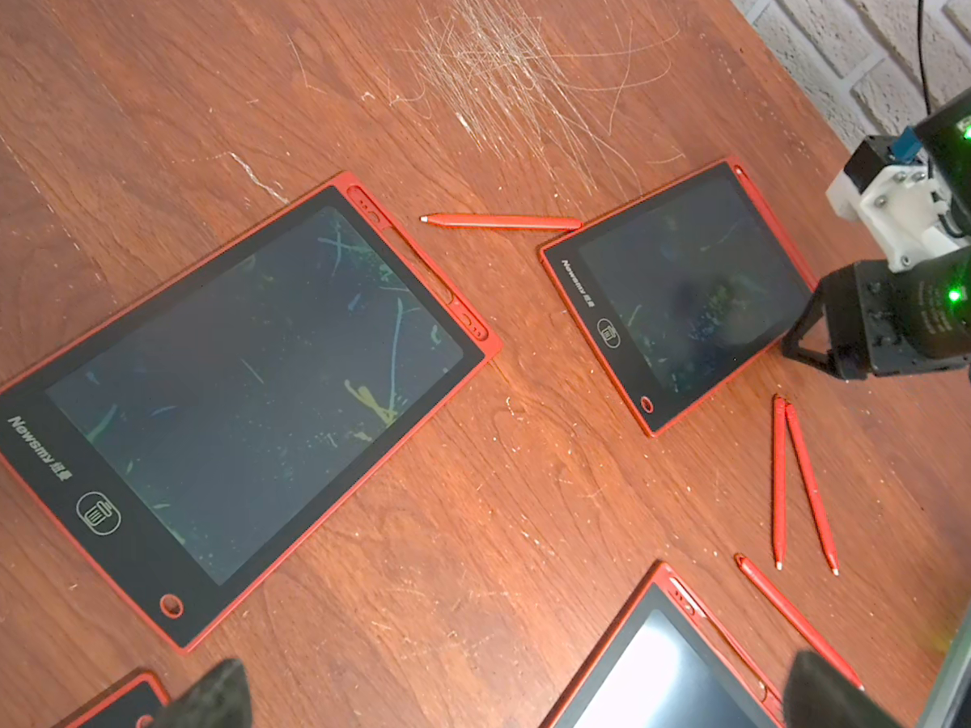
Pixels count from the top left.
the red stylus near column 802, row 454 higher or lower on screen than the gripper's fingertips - higher
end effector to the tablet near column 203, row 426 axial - 17.0 cm
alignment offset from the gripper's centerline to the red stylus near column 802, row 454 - 20.1 cm to the right, then 14.6 cm down
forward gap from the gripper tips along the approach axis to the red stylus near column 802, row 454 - 26.1 cm
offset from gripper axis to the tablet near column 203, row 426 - 16.2 cm to the left, then 6.4 cm down
